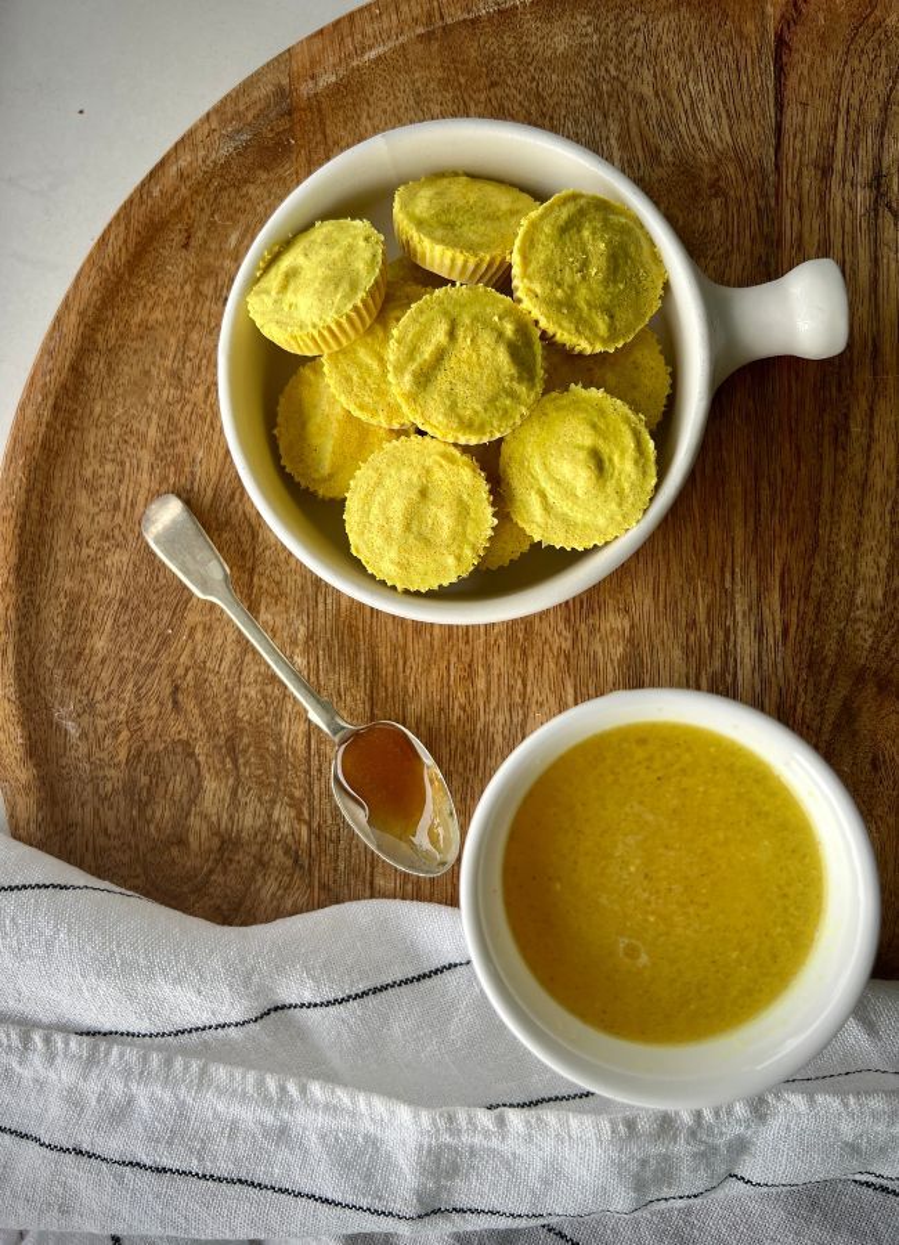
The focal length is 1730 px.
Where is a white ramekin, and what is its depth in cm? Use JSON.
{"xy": [683, 329], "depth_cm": 46.9}
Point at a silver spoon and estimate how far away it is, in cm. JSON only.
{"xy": [219, 589], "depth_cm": 51.1}
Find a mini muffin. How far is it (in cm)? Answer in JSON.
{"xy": [465, 364], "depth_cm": 45.9}
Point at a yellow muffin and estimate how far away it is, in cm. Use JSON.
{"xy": [587, 271], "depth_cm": 45.9}
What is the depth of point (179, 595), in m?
0.52
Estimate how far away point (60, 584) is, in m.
0.52
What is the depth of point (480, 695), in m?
0.51
